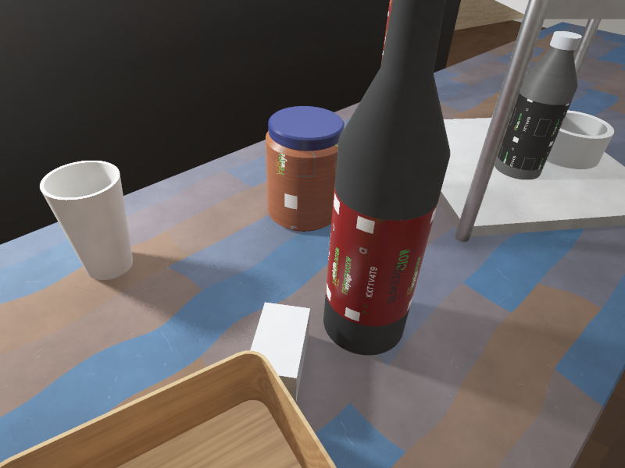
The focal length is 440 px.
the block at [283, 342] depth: 355 millimeters.
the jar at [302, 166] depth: 461 millimeters.
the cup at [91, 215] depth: 393 millimeters.
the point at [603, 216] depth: 544 millimeters.
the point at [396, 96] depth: 263 millimeters.
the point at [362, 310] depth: 357 millimeters.
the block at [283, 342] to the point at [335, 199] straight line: 123 millimeters.
